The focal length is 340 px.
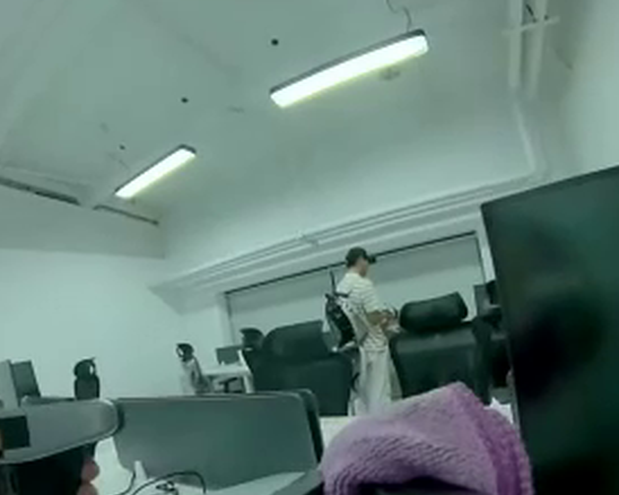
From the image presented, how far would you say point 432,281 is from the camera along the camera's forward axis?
143.52 inches

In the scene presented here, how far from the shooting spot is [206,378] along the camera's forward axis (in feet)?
12.597

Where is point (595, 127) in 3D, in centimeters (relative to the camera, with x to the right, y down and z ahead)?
(213.7, -101.8, 209.9)

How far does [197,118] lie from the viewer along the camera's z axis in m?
3.644

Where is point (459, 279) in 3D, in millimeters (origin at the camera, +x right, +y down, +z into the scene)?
(1639, 313, 3505)

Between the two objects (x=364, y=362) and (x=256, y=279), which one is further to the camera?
(x=256, y=279)

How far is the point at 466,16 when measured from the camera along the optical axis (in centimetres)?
248.8

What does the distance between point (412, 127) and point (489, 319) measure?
103.25 inches

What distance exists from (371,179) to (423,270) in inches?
46.39

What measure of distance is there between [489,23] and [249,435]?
134.62 inches

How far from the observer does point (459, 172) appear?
3.386 m

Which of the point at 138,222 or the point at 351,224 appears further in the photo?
the point at 138,222

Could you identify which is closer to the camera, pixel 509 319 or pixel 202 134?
pixel 509 319

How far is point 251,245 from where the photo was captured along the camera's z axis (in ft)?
15.098

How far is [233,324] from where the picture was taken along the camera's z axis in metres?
5.071

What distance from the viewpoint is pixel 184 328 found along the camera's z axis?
5339mm

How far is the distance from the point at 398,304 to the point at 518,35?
112.44 inches

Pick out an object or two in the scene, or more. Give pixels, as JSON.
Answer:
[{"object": "crumpled purple woven cloth", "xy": [405, 462]}]
